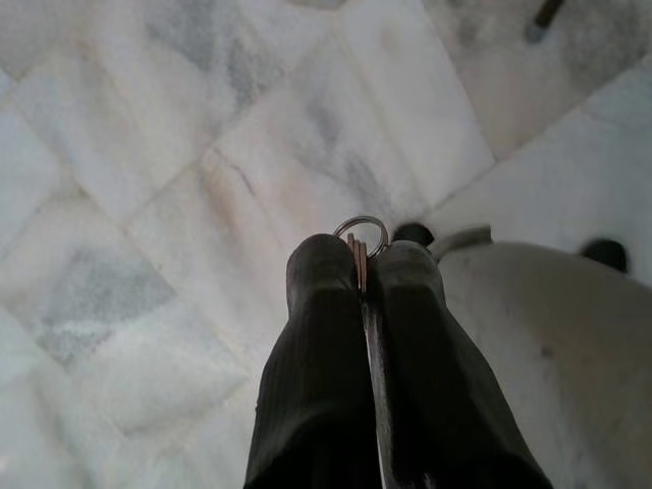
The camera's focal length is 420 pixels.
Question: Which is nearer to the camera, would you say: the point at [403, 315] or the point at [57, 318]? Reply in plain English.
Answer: Pretty sure it's the point at [403, 315].

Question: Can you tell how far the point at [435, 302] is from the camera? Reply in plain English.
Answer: Somewhere near 2.8 inches.

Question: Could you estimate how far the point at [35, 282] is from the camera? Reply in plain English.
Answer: It's about 27.8 inches away.

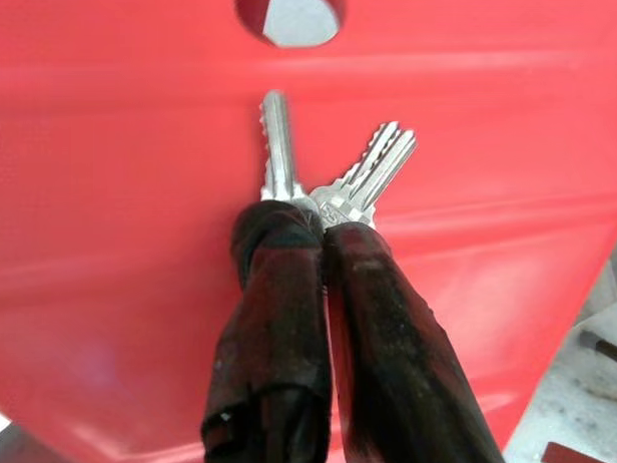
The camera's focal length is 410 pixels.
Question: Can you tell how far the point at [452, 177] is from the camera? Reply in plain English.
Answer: Somewhere near 4.8 inches.

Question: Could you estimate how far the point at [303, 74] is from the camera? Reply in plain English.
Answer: It's about 4.3 inches away.

